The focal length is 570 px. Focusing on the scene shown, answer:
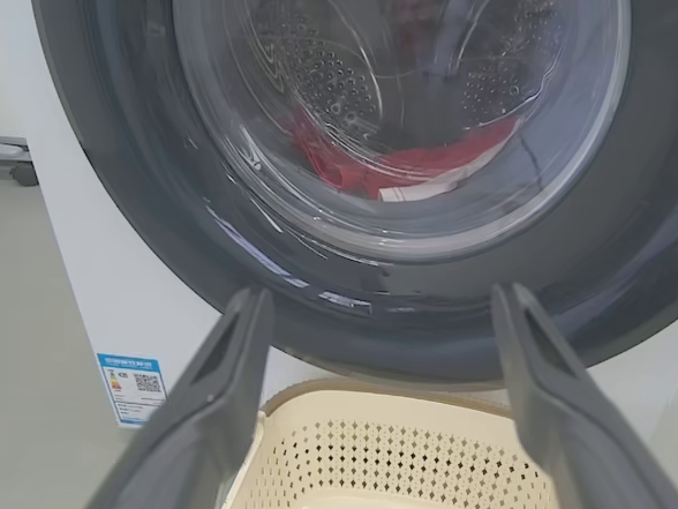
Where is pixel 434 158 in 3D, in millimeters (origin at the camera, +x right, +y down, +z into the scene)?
(83, -82, 485)

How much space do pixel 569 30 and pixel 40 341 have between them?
30.93 inches

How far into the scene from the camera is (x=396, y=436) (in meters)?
0.570

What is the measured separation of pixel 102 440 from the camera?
2.240ft

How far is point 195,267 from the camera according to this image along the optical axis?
0.470 meters

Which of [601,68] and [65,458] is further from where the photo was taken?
[65,458]

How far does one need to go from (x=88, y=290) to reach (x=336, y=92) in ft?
1.010

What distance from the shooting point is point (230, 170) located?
1.517ft

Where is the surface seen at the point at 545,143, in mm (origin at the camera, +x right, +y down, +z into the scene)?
(159, -84, 422)

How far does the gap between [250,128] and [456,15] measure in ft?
0.618

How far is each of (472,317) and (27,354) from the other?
65.7 centimetres

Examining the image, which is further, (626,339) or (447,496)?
(447,496)

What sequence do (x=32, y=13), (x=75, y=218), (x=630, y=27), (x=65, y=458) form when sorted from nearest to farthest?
(x=630, y=27) → (x=32, y=13) → (x=75, y=218) → (x=65, y=458)

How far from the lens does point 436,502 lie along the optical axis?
590mm

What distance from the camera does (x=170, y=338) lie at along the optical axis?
1.901 feet

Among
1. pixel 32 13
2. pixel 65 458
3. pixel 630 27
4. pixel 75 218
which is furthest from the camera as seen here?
pixel 65 458

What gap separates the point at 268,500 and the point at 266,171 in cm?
30.3

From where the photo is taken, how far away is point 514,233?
42.0cm

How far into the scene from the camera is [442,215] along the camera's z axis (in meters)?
0.466

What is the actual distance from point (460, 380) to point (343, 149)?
222 millimetres

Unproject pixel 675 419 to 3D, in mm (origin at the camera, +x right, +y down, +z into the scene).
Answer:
(434, 214, 702)

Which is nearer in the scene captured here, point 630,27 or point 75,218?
point 630,27

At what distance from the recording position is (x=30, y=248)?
1032 mm
